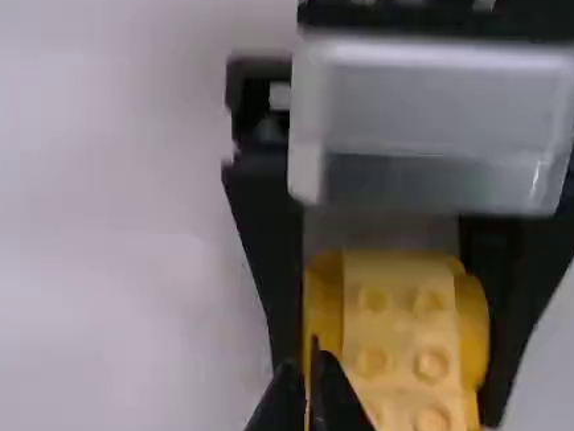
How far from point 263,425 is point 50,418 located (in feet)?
0.44

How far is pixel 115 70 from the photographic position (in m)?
0.24

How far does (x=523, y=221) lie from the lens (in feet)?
0.42

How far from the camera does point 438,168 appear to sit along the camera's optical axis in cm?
9.6

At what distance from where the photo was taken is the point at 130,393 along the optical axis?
0.579 feet

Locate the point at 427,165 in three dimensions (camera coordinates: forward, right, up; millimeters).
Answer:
(96, 27, 9)

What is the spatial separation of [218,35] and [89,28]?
6.4cm

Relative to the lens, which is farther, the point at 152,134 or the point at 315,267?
the point at 152,134

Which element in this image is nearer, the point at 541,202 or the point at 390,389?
the point at 541,202

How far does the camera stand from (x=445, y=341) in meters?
0.14

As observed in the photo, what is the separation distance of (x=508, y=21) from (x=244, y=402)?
0.14 meters

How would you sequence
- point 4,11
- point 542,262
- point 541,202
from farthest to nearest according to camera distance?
point 4,11
point 542,262
point 541,202

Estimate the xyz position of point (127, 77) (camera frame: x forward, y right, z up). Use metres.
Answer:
(0.237, -0.073, 0.063)

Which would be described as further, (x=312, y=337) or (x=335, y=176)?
(x=312, y=337)

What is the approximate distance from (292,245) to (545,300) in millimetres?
69

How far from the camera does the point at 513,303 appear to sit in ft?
0.45

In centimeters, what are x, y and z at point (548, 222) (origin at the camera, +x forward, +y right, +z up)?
(12.7, 6.6, -0.2)

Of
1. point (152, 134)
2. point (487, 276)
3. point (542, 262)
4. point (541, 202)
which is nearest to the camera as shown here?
point (541, 202)

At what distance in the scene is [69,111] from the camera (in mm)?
230

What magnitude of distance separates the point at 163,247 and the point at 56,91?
0.316 ft

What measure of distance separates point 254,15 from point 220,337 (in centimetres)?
15.7

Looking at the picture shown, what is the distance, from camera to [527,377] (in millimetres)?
172

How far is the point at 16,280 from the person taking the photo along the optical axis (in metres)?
0.20
